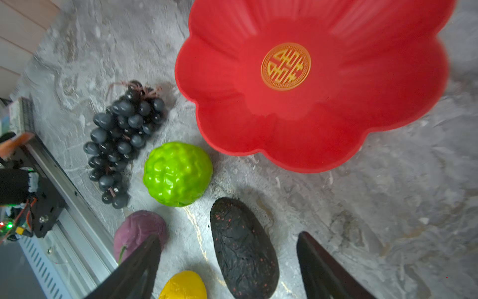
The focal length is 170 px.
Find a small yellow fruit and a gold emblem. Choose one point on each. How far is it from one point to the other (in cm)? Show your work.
Small yellow fruit: pixel (185, 285), depth ≈ 17.7 cm
Gold emblem: pixel (287, 61), depth ≈ 21.3 cm
Difference across the image ≈ 26.8 cm
Depth difference = 21.3 - 17.7 = 3.6 cm
Straight-line distance = √(difference across the image² + depth difference²) = √(26.8² + 3.6²) = 27.0 cm
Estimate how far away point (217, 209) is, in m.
0.17
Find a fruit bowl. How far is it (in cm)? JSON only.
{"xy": [297, 76], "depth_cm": 20.6}
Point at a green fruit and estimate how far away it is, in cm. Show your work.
Position in the image: (178, 166)
Opposite edges: (144, 166), (209, 182)
Apparent span = √((209 - 144)² + (182 - 166)²) = 67 px
Physical span ≈ 6.9 cm
Distance = focal length × physical span / apparent span = 170 × 6.9 / 67 = 17.5 cm
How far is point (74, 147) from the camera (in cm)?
31.2
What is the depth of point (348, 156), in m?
0.14
